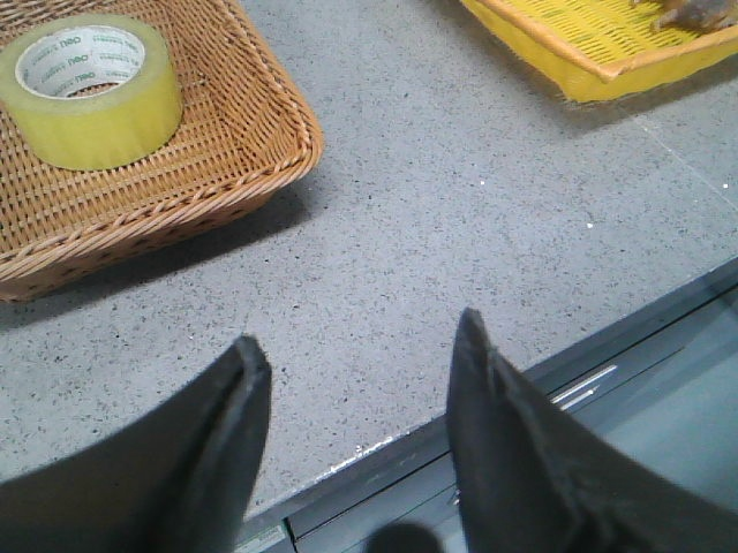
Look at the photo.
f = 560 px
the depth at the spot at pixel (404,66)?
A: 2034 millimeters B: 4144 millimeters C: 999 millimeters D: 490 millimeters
D
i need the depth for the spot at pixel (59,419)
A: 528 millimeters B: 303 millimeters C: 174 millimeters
B
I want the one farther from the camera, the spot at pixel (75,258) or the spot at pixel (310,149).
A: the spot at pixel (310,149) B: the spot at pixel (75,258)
A
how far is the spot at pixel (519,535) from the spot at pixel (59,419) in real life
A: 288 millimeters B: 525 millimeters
A
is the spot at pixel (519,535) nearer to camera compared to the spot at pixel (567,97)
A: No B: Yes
B
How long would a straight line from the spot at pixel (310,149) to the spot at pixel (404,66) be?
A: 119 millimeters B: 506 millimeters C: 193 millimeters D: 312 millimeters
C
